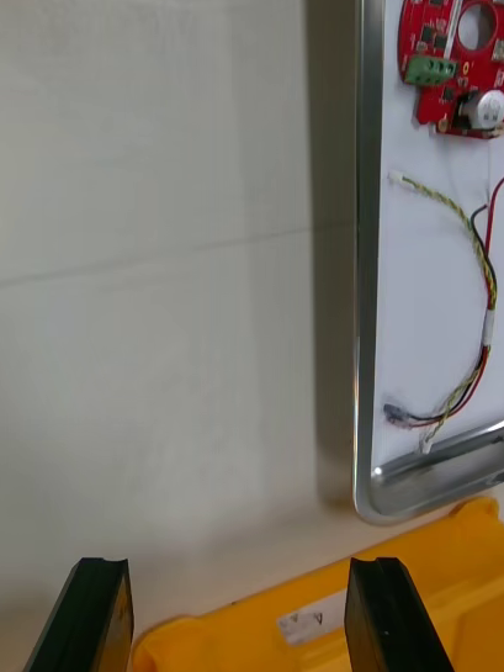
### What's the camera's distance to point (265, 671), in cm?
27.0

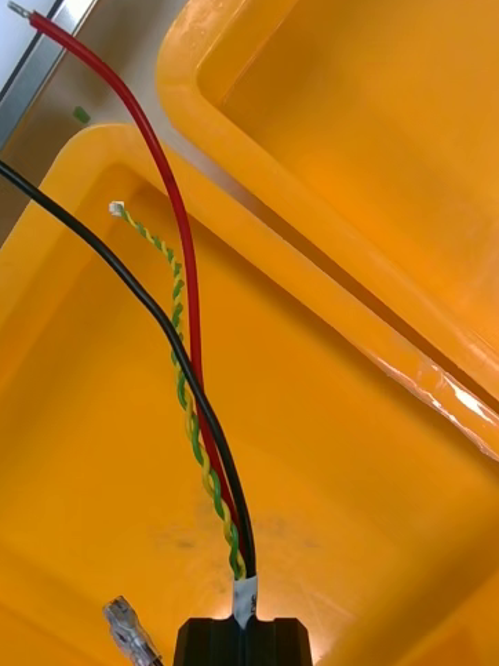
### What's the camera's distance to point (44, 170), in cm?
27.3

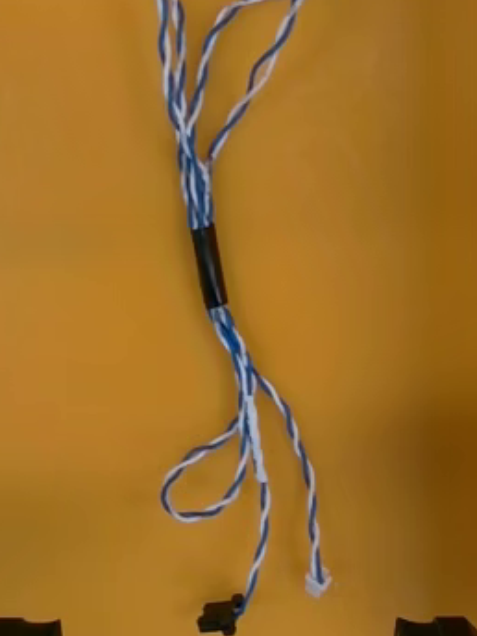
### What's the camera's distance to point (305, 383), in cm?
18.5

